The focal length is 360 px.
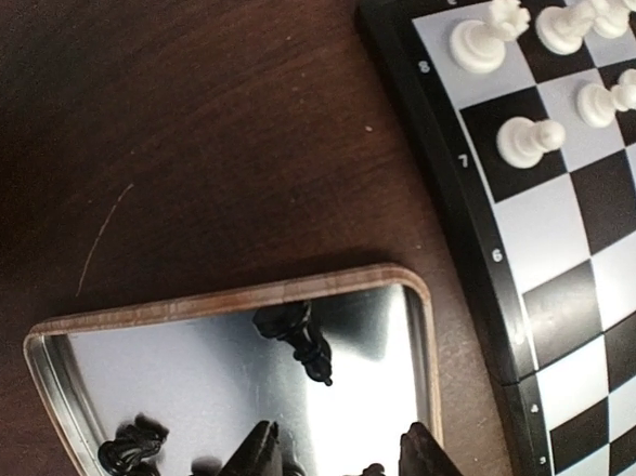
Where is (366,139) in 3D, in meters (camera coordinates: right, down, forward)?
(0.016, -0.034, 0.120)

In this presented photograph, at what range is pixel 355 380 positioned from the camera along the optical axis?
12.8cm

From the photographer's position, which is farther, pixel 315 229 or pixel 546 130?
pixel 315 229

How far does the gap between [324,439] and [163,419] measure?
0.229ft

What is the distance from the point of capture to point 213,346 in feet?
0.42

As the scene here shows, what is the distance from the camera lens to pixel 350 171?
12.1 centimetres

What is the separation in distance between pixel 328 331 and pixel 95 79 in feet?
0.45

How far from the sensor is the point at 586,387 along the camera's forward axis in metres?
0.11

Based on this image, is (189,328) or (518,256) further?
(189,328)

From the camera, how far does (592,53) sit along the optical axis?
0.315ft

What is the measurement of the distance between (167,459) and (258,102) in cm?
15.7

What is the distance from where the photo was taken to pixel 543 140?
0.08 m

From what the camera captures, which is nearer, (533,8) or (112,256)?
(533,8)

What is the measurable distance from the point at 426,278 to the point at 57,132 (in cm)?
16.0

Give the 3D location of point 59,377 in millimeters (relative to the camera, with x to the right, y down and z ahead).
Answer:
(-120, 62, 131)

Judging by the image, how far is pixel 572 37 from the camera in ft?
0.29

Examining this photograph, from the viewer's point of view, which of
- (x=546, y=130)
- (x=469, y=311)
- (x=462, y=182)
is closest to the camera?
(x=546, y=130)

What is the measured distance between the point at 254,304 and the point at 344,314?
3.2 centimetres

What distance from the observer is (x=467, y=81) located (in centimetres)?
10.0

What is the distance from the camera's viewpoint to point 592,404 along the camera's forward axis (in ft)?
0.36

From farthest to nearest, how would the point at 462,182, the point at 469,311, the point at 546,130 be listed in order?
the point at 469,311 > the point at 462,182 > the point at 546,130

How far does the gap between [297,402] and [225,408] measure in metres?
0.03

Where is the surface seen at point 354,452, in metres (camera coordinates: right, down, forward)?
(0.014, 0.088, 0.132)
